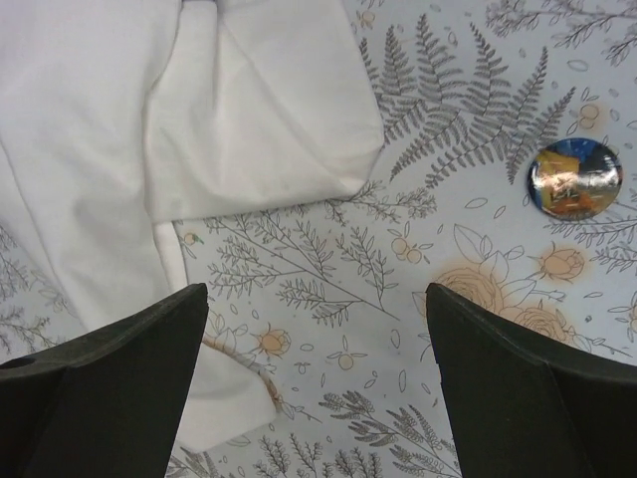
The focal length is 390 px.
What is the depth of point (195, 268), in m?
0.265
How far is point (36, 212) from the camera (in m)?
0.216
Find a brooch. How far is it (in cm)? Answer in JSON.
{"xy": [574, 177], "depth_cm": 20.5}
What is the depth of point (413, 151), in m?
0.232
